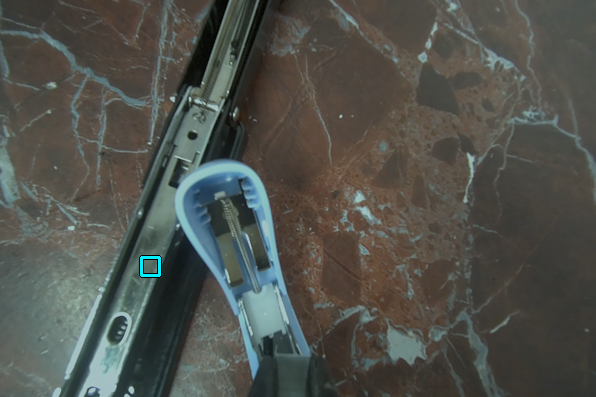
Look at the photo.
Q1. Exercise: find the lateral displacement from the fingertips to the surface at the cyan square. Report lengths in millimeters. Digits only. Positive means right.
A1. -49

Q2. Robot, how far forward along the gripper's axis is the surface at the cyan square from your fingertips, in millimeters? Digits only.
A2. 18

